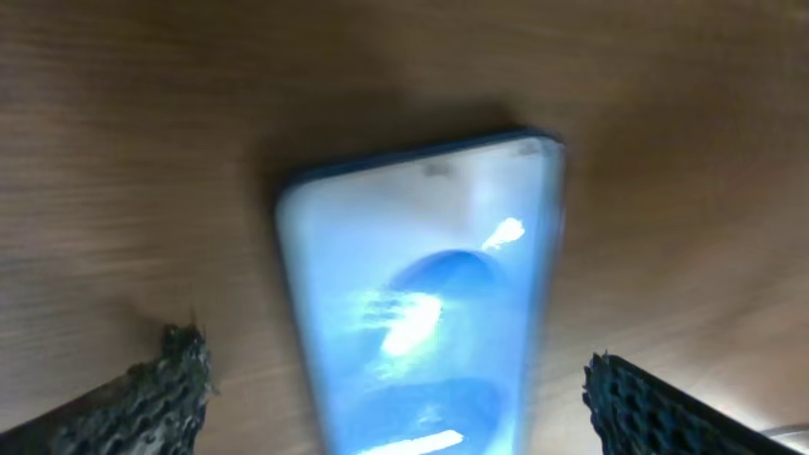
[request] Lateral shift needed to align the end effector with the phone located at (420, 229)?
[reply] 5 mm to the right
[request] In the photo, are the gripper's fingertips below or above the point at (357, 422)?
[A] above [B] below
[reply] A
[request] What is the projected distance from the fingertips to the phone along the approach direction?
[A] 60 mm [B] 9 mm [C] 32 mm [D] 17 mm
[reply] C
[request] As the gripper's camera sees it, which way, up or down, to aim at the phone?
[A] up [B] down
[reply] A
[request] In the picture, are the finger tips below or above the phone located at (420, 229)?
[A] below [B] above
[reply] A
